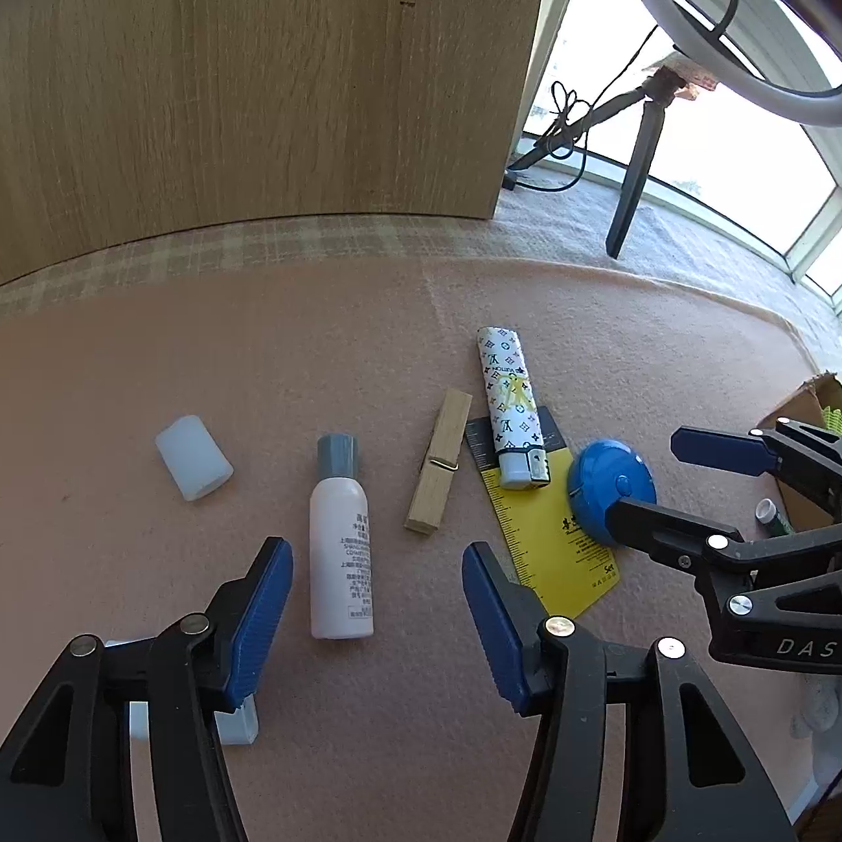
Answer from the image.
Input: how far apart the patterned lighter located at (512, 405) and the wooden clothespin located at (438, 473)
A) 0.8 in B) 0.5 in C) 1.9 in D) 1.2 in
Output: C
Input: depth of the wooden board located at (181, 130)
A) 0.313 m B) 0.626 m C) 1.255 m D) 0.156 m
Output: D
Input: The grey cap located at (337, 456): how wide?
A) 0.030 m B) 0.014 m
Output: B
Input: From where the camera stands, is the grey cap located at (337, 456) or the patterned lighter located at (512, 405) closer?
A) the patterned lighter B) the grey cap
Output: B
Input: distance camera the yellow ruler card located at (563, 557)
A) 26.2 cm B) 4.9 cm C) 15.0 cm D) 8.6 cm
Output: C
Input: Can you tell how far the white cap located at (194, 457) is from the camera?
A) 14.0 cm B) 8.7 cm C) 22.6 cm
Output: A
